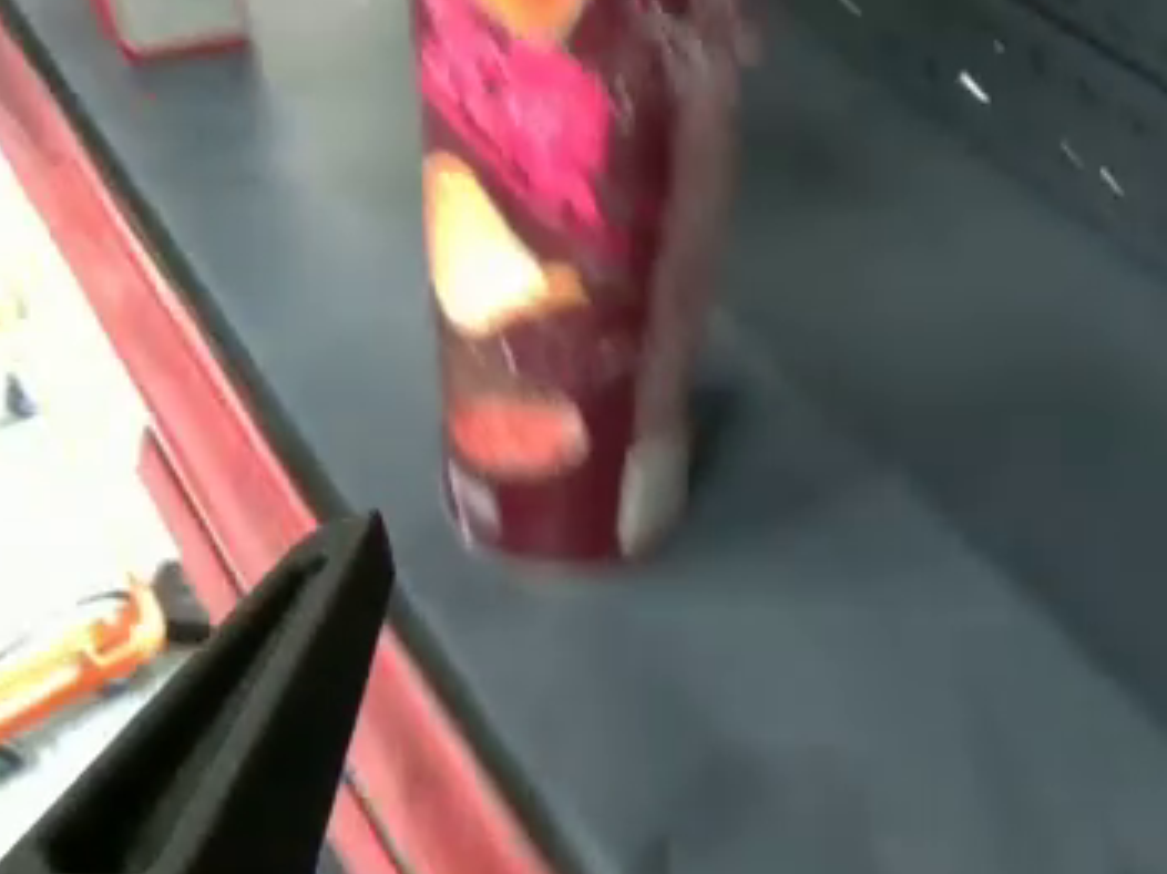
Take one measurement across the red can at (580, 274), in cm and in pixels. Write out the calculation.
True size: about 6.5 cm
Edge pixels: (433, 274), (709, 274)
Size in the image = 709 - 433 = 276 px
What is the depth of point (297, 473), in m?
0.314
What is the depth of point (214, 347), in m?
0.336
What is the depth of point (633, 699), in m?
0.277
